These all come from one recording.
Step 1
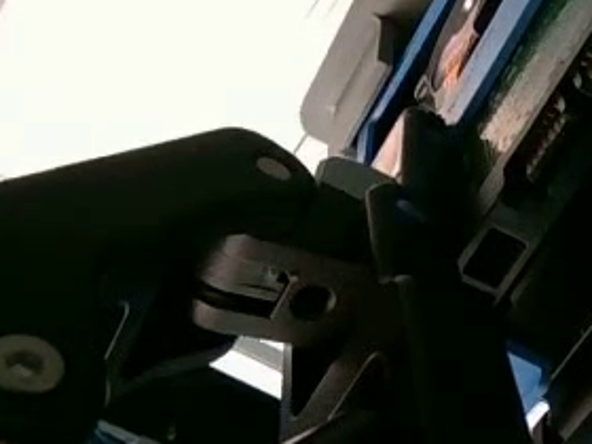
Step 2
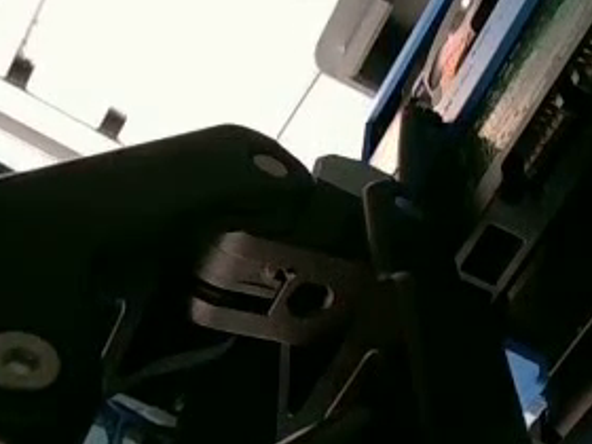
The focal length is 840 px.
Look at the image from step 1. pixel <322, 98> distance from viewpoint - 0.275 metres
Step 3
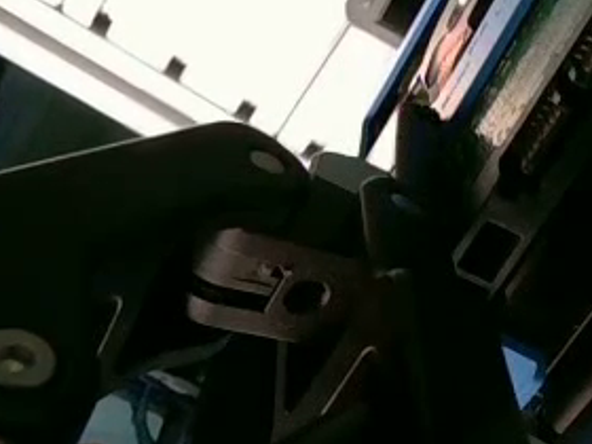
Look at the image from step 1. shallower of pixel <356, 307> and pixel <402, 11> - pixel <356, 307>
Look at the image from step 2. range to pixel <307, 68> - 0.342 metres
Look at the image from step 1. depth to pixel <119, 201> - 0.098 metres
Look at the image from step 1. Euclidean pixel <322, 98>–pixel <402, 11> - 0.038 metres
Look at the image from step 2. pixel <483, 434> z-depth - 0.079 metres
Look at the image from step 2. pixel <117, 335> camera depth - 0.101 metres
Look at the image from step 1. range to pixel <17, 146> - 0.305 metres
